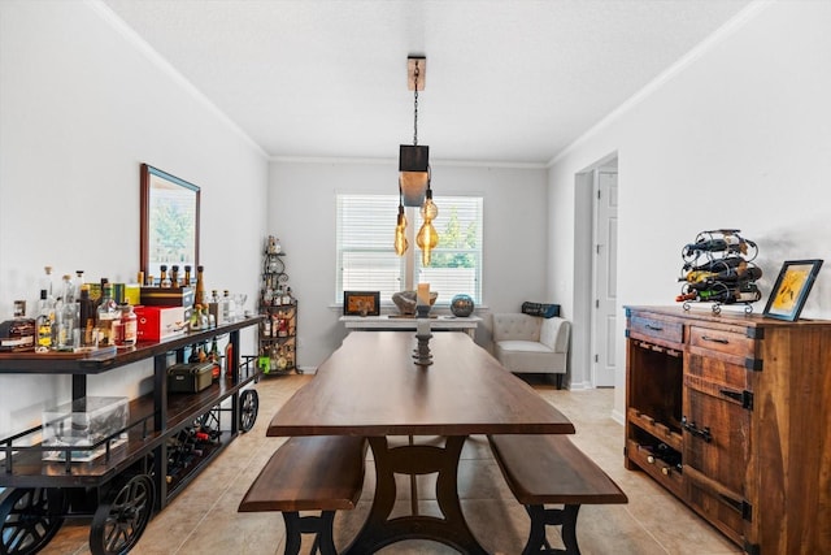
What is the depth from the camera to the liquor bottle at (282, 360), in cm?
505.1
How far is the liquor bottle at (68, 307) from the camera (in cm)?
194.5
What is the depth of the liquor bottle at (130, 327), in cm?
199.8
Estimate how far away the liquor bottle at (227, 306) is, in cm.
308.0
